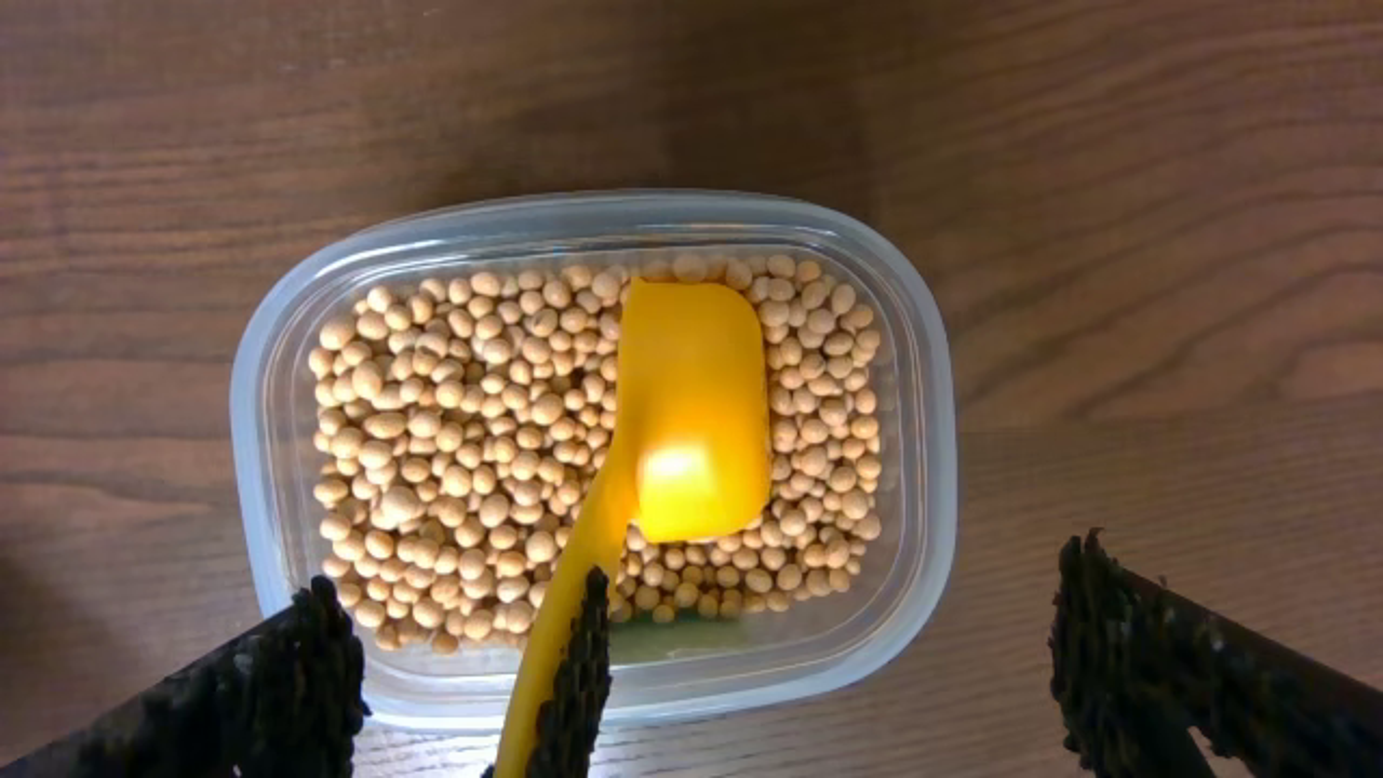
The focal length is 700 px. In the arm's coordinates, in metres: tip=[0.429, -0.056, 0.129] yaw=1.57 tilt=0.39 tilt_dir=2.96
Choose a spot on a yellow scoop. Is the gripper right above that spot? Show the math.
Yellow scoop: at (683, 472)
Going straight down, the gripper lands at: (665, 529)
Gap right in the image ≈ 0.003 m
Gap up in the image ≈ 0.014 m
Image right, in the arm's axes = (cos(yaw), sin(yaw)) = (cos(1.57), sin(1.57)) = (0.001, 1.000)
Image up, in the arm's axes = (-sin(yaw), cos(yaw)) = (-1.000, 0.001)
Move = gap right × image right + gap up × image up = 0.003 × (0.001, 1.000) + 0.014 × (-1.000, 0.001) = (-0.014, 0.003) m
Goal = tip + move = (0.429, -0.056) + (-0.014, 0.003) = (0.415, -0.053) m
Length of the move = √((-0.014)² + 0.003²) = 0.014 m
Lined up (within 0.02 m)? 0.014 < 0.02, so yes
